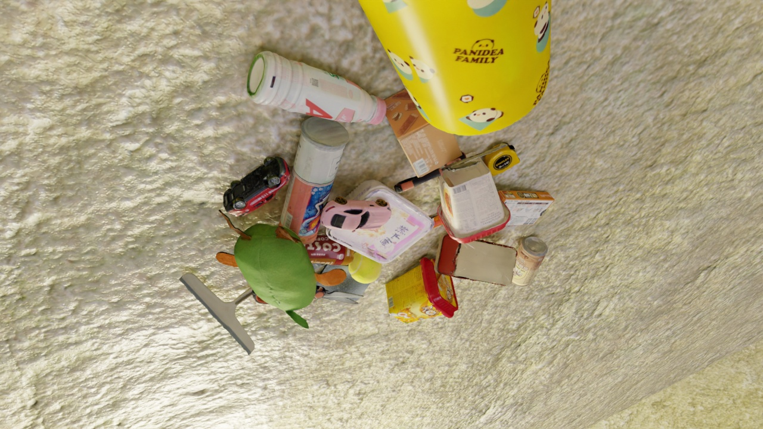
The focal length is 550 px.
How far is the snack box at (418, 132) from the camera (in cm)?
82.5
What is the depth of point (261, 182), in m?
0.823
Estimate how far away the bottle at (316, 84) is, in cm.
75.0
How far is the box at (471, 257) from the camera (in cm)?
112.0
